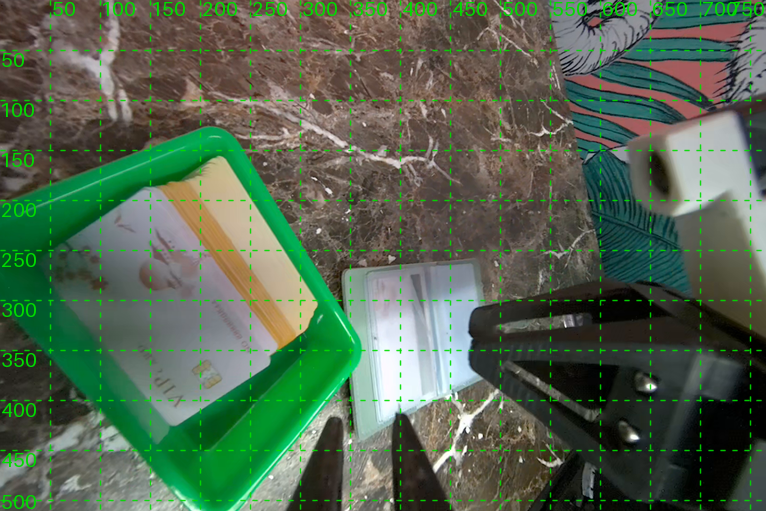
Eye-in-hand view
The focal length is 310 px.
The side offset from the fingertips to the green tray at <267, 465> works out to 41 millimetres to the left.
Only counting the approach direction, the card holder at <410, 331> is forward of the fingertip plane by 125 millimetres.
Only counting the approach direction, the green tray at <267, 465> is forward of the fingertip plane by 21 millimetres.
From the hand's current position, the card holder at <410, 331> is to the right.
